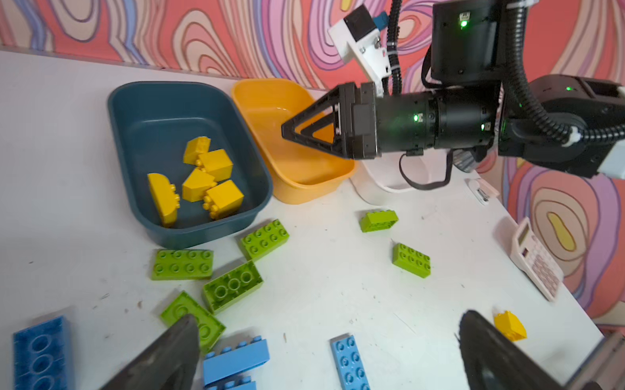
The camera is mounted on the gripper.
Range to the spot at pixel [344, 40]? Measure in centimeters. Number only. 26.4
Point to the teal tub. [140, 118]
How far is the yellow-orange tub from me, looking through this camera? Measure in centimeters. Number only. 39.1
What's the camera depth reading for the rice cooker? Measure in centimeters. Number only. can't see any rice cooker
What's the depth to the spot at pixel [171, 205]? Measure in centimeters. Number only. 34.2
